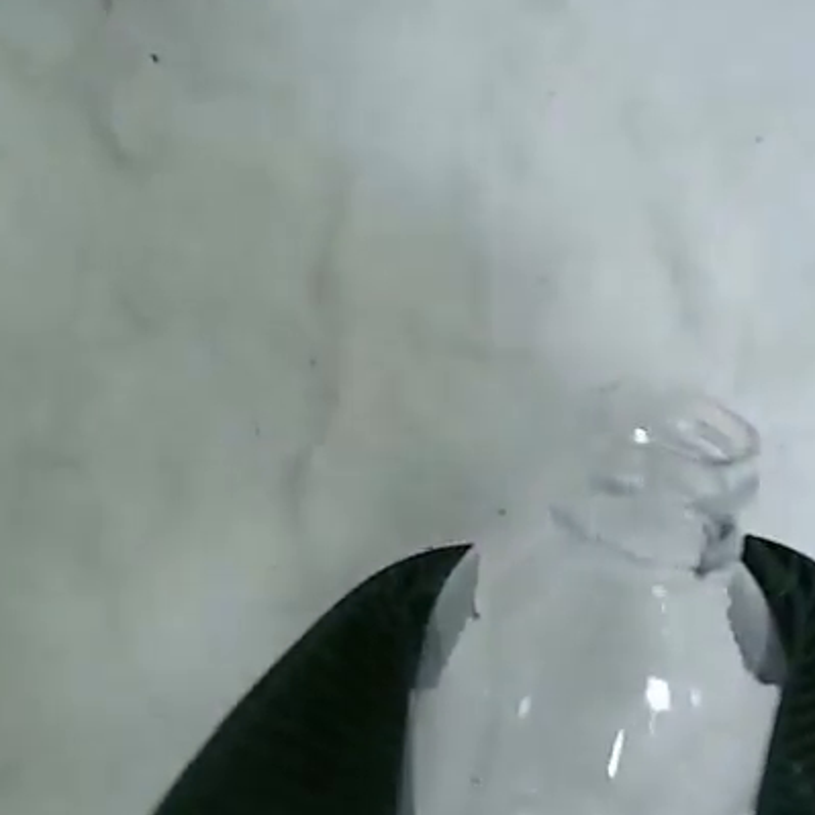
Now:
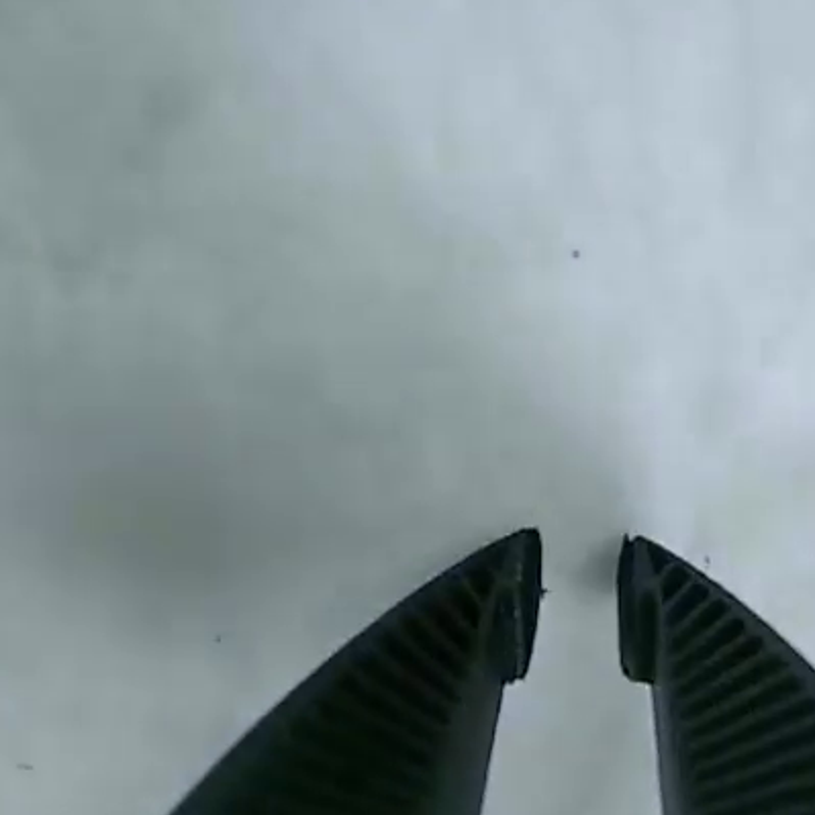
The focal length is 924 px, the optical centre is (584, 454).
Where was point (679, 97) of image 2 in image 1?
out of view
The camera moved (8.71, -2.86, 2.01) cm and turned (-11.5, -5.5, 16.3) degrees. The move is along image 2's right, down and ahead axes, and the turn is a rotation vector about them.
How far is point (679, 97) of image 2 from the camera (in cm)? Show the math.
Match in image 1: out of view, so can't triangulate
Depth by eye ~ 11.7 cm
